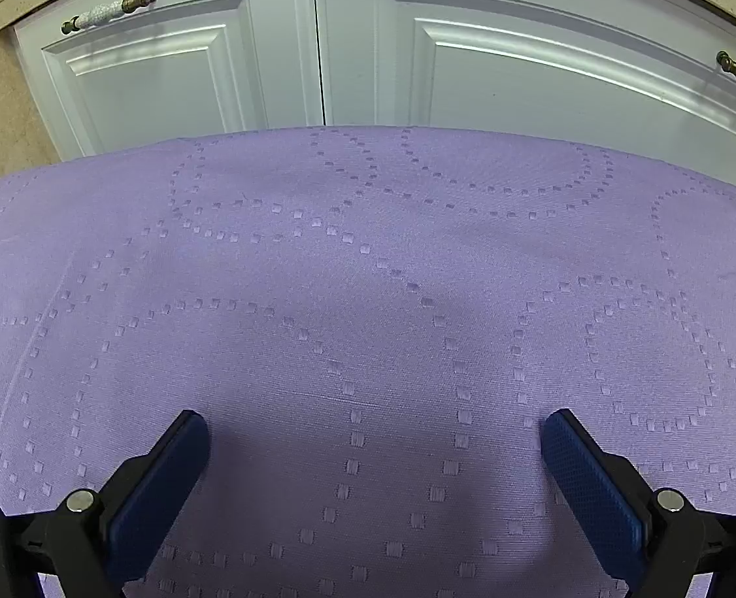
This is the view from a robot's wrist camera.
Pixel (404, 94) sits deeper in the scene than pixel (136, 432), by 20.9 cm.
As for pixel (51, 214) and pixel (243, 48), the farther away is pixel (243, 48).
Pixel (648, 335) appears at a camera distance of 12.5 cm.
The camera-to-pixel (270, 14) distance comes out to 26.2 cm.
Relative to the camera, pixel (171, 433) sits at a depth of 9.4 cm.
